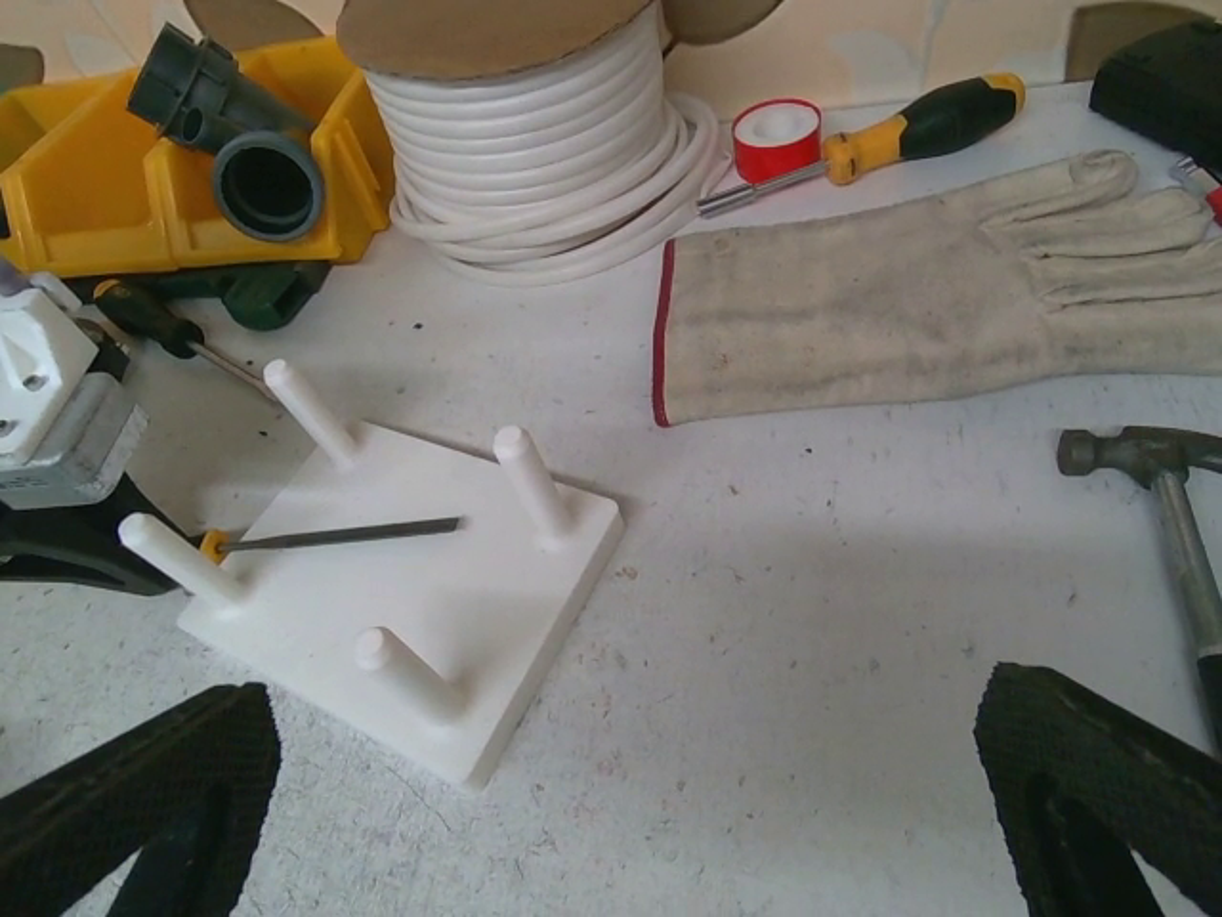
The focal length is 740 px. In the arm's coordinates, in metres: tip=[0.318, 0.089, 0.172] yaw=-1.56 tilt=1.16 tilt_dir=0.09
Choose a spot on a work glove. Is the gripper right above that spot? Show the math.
Work glove: at (1033, 276)
Going straight down, the gripper lands at: (722, 907)
Offset right in the picture: about 0.154 m
Offset up in the picture: about 0.221 m
Picture right, in the arm's axes = (cos(yaw), sin(yaw)) = (cos(-1.56), sin(-1.56)) = (0.011, -1.000)
Picture up, in the arm's axes = (-sin(yaw), cos(yaw)) = (1.000, 0.011)
Move = offset right * picture right + offset up * picture up = 0.154 * (0.011, -1.000) + 0.221 * (1.000, 0.011) = (0.223, -0.152) m
Goal = tip + move = (0.318, 0.089) + (0.223, -0.152) = (0.541, -0.063) m
Distance to move = sqrt(0.223^2 + (-0.152)^2) = 0.270 m
Lined up (within 0.02 m)? 0.270 >= 0.02, so no
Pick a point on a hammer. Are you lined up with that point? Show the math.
Hammer: at (1156, 457)
Going straight down, the gripper lands at: (722, 907)
Offset right in the picture: about 0.168 m
Offset up in the picture: about 0.131 m
Picture right, in the arm's axes = (cos(yaw), sin(yaw)) = (cos(-1.56), sin(-1.56)) = (0.011, -1.000)
Picture up, in the arm's axes = (-sin(yaw), cos(yaw)) = (1.000, 0.011)
Move = offset right * picture right + offset up * picture up = 0.168 * (0.011, -1.000) + 0.131 * (1.000, 0.011) = (0.133, -0.167) m
Goal = tip + move = (0.318, 0.089) + (0.133, -0.167) = (0.451, -0.078) m
Distance to move = sqrt(0.133^2 + (-0.167)^2) = 0.213 m
Lined up (within 0.02 m)? 0.213 >= 0.02, so no
